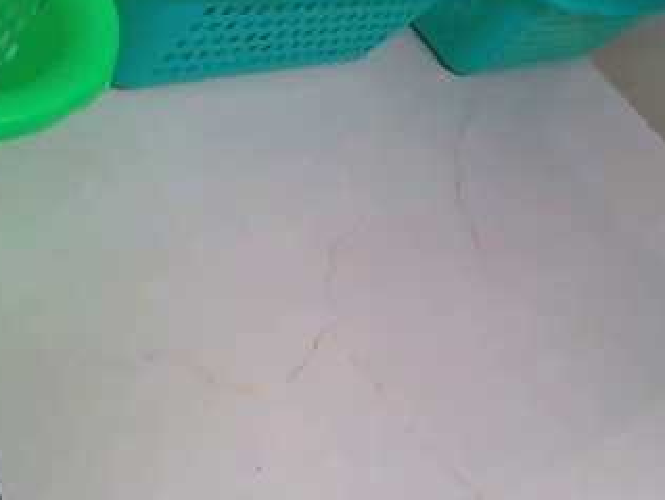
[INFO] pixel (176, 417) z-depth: 32.1cm.
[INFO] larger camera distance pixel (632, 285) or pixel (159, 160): Pixel (632, 285).
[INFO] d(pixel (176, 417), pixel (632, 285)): 33.2cm.
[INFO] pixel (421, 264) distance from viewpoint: 44.1cm.
